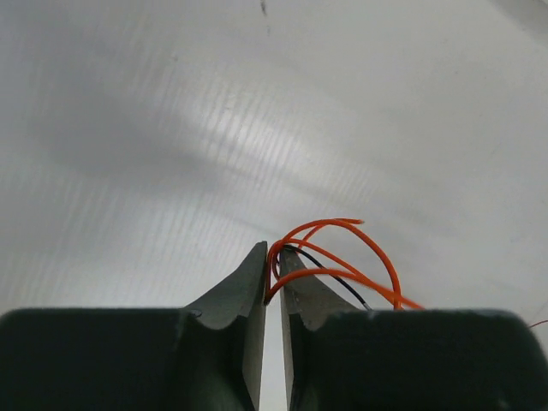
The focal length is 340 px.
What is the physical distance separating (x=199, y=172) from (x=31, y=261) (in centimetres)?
9.8

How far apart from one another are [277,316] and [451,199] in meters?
0.158

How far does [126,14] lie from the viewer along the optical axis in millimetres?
148

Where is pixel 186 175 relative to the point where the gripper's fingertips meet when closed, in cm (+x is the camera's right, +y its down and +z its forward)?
(-4.7, -3.7, 3.3)

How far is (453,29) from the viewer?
0.667 feet

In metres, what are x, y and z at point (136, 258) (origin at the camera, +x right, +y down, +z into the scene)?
(-0.079, 0.027, 0.191)

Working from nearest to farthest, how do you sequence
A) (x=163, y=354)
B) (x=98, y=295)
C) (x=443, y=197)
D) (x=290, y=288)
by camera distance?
(x=163, y=354), (x=290, y=288), (x=98, y=295), (x=443, y=197)

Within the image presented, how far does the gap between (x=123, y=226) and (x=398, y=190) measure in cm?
17.8

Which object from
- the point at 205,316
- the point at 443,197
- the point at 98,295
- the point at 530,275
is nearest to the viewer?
the point at 205,316

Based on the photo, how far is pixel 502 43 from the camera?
8.61 inches

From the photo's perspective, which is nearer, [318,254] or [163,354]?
[163,354]

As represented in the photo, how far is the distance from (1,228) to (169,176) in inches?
3.31

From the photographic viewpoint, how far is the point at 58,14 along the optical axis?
140 millimetres

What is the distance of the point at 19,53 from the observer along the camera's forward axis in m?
0.141

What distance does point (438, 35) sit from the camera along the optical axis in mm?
202

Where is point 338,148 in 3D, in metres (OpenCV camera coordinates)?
(0.039, -0.038, 0.207)

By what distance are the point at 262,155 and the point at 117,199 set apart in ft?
0.267

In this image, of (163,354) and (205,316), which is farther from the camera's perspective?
(205,316)

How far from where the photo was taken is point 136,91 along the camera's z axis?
16.0cm

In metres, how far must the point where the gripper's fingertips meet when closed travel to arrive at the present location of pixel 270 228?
0.063

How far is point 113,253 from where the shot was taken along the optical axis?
0.185 m

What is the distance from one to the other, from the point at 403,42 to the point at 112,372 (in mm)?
220

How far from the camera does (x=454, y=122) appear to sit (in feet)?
0.752

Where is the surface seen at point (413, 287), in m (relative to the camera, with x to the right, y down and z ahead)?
(0.114, 0.063, 0.277)

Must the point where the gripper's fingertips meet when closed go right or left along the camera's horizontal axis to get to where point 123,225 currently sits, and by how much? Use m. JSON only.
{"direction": "left", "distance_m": 0.081}

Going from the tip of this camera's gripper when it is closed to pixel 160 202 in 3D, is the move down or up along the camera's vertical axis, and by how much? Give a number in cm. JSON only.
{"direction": "up", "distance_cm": 2.2}

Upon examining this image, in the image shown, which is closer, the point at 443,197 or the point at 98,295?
the point at 98,295
